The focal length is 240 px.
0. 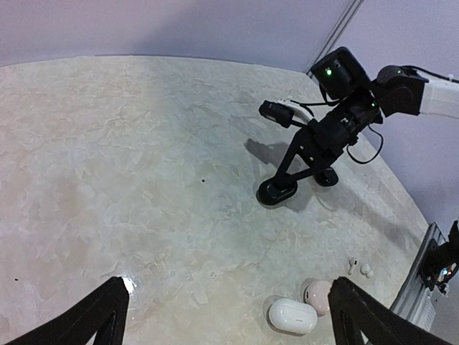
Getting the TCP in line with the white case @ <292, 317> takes 75 mm right and 169 mm down.
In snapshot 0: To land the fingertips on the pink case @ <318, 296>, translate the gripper 117 mm right, 178 mm down and 118 mm forward.
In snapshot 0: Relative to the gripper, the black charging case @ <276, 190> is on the right.
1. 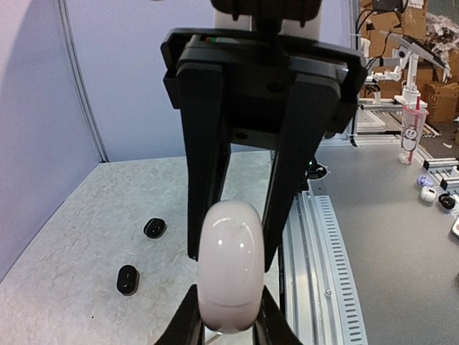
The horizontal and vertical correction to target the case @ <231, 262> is 1 mm right and 35 mm up.
